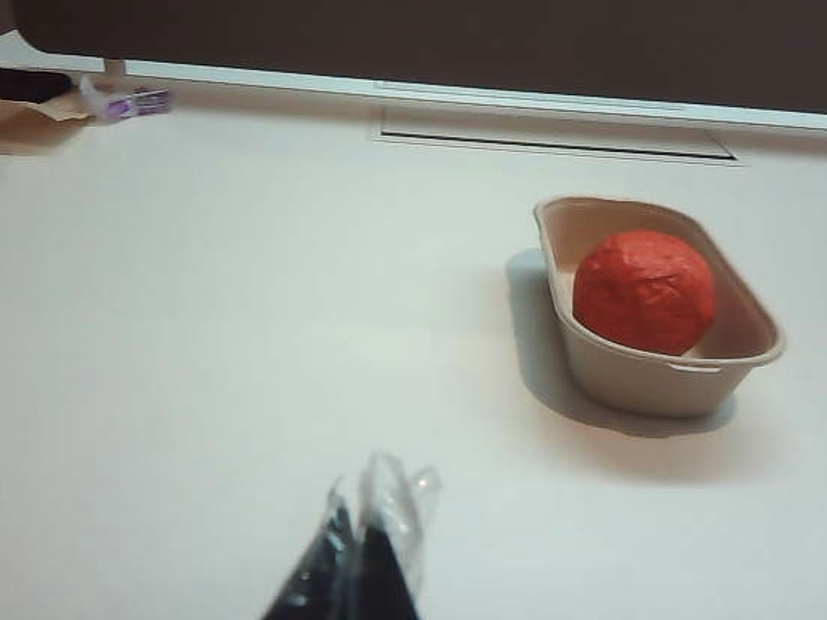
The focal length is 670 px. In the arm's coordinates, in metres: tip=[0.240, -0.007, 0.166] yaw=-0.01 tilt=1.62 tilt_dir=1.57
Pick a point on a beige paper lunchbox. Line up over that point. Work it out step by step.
Beige paper lunchbox: pixel (634, 380)
Where the gripper would land: below the image
Offset right in the image ≈ 0.119 m
Offset up in the image ≈ 0.206 m
Image right, in the arm's axes = (cos(yaw), sin(yaw)) = (cos(-0.01), sin(-0.01)) = (1.000, -0.010)
Image up, in the arm's axes = (-sin(yaw), cos(yaw)) = (0.010, 1.000)
Move = offset right × image right + offset up × image up = 0.119 × (1.000, -0.010) + 0.206 × (0.010, 1.000) = (0.121, 0.205) m
New position = tip + move = (0.240, -0.007) + (0.121, 0.205) = (0.361, 0.198) m
Length of the move = √(0.121² + 0.205²) = 0.238 m
Lined up to begin with (within 0.02 m)? 0.238 ≥ 0.02, so no
